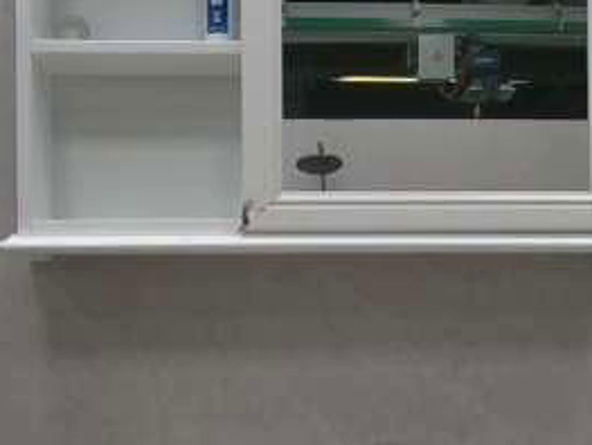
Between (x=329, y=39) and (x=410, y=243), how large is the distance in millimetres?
270

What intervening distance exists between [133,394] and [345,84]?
0.485 metres

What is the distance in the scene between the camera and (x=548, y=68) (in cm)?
109.3

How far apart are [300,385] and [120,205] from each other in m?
0.334

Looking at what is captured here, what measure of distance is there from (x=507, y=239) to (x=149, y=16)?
1.781ft

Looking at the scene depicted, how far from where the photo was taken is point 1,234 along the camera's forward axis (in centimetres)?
119.2

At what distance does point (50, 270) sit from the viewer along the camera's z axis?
118.0 cm

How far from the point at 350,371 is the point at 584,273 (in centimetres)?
34.1

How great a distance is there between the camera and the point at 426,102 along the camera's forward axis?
43.40 inches

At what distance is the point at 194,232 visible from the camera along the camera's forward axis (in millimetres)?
1083

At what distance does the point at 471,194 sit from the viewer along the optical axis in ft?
3.485

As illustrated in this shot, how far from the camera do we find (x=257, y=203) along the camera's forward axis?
1.061 m

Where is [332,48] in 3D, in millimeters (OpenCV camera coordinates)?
(46, -209, 1105)

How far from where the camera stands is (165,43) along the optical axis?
111.2 cm

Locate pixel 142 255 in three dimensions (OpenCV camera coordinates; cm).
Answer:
(-19.9, 4.6, 117.5)

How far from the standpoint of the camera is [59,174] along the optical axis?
46.98 inches

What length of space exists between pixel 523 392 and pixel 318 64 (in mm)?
499

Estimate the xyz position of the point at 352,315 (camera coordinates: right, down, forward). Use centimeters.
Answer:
(7.5, 12.4, 115.4)
